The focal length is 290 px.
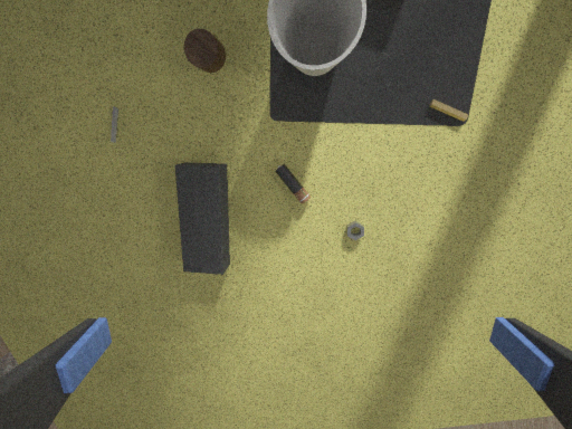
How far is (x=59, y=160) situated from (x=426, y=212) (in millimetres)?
458

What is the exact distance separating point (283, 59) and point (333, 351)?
14.86 inches

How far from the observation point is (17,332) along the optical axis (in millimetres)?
451

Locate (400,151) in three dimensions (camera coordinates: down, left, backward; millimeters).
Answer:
(-71, -128, -321)

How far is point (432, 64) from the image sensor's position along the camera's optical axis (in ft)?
0.966

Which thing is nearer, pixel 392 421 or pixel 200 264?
pixel 200 264

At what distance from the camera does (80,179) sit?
36.8cm

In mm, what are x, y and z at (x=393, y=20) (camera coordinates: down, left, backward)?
(-194, -108, -287)

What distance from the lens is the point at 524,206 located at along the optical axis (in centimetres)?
32.5

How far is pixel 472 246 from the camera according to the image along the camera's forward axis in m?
0.343

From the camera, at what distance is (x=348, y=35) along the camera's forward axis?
0.830 ft

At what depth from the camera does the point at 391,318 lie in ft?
1.248

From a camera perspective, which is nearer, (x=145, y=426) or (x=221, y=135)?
(x=221, y=135)

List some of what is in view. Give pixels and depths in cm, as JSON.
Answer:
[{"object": "nut", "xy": [355, 235], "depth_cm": 34.8}, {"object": "cylinder", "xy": [205, 50], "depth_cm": 28.7}, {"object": "battery", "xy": [293, 183], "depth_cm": 32.9}, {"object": "cup", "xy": [315, 31], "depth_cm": 29.3}, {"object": "block", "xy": [203, 217], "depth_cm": 33.2}]

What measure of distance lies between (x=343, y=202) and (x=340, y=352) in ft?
0.710

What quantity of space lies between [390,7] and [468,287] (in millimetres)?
330

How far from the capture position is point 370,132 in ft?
1.046

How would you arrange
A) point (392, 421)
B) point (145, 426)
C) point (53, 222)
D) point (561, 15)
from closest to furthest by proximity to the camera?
point (561, 15), point (53, 222), point (392, 421), point (145, 426)
